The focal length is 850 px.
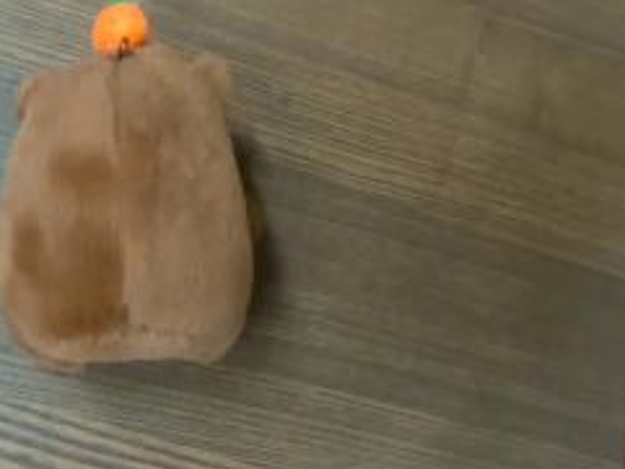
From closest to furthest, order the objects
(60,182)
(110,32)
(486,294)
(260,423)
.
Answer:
(60,182) < (110,32) < (260,423) < (486,294)

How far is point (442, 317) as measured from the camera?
1.140ft

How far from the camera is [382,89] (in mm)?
365

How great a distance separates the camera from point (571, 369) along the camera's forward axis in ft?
1.164

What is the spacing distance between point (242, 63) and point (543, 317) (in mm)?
166

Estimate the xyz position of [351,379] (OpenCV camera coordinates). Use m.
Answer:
(0.015, 0.057, 0.333)

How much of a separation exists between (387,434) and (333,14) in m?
0.179

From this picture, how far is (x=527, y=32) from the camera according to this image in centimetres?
38.8

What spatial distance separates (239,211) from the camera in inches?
10.67

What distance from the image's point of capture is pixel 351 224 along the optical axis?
34.8cm

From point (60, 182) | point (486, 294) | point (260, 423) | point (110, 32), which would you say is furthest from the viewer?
point (486, 294)

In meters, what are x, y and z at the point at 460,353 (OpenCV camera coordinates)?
(0.060, 0.048, 0.346)

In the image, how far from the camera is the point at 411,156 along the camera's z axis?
0.360 m

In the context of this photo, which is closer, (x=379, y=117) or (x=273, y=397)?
(x=273, y=397)

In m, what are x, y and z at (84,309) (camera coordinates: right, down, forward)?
(-0.068, 0.022, 0.254)

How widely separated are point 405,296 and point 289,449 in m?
0.077

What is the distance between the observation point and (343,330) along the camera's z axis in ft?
1.104

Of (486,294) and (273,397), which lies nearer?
(273,397)

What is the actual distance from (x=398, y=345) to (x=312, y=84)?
115 millimetres

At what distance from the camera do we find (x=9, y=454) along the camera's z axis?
29.9cm

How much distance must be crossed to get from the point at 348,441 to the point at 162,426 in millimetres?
71

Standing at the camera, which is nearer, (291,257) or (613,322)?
(291,257)

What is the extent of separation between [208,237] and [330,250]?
9.3 cm
